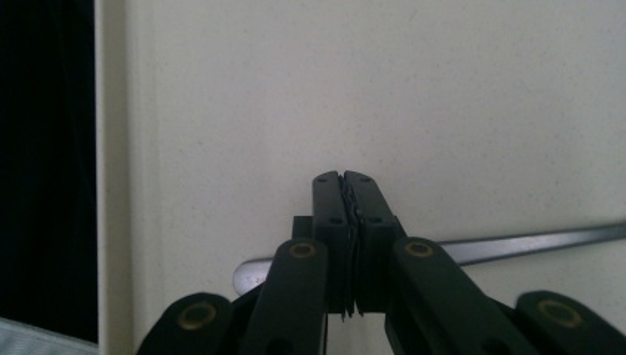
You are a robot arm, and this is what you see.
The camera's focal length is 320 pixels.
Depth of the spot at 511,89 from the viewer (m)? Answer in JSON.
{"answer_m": 0.116}

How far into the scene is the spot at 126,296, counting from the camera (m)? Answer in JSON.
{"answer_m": 0.121}

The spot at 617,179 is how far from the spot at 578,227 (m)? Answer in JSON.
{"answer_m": 0.021}

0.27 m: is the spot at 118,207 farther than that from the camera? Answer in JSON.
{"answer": false}

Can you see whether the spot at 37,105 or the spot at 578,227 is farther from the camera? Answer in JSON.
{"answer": "spot at 37,105"}

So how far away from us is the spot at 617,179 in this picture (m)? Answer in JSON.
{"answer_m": 0.107}

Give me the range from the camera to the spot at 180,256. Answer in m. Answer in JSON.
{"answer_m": 0.124}

